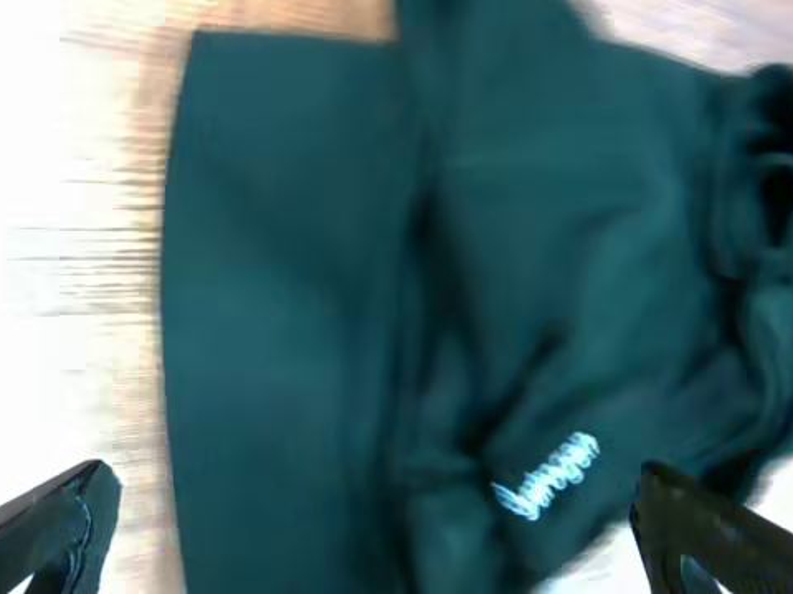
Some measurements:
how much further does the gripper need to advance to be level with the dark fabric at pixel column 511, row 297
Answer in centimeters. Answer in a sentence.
That'd be 8.7 cm.
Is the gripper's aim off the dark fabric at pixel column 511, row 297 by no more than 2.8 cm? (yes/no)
No.
